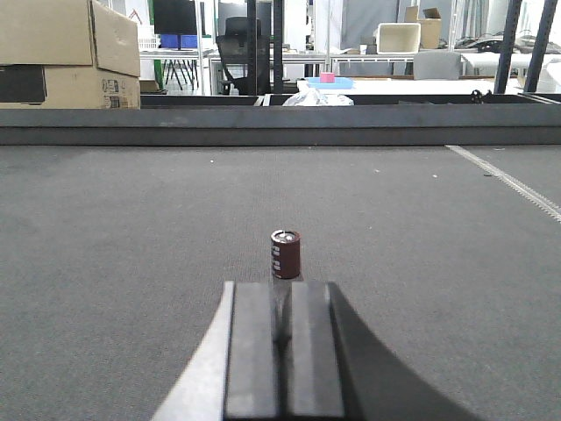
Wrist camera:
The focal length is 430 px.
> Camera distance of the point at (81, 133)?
Somewhere near 0.909 meters.
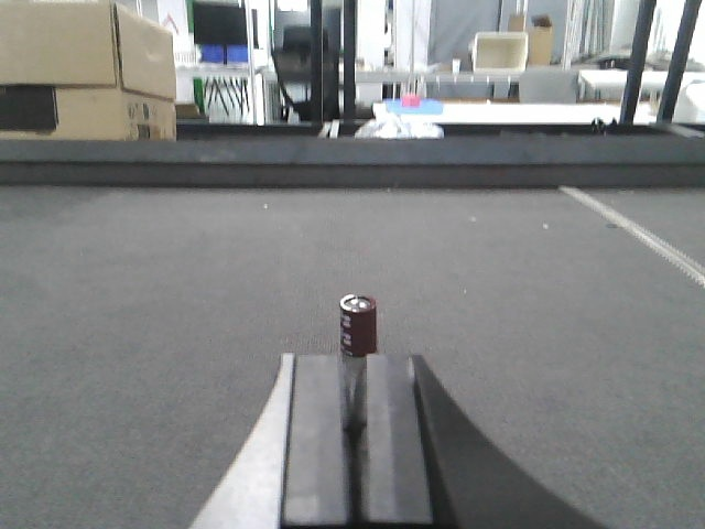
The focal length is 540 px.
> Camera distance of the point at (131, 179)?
Somewhere near 0.910 meters.
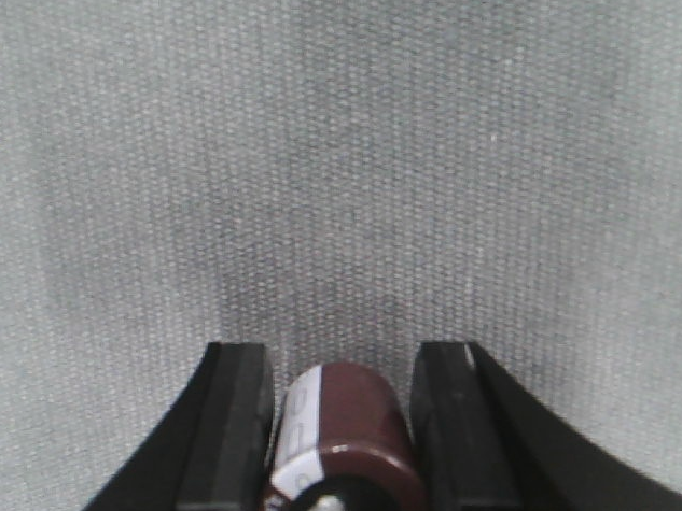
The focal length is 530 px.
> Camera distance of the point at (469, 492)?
Somewhere near 0.072 meters.
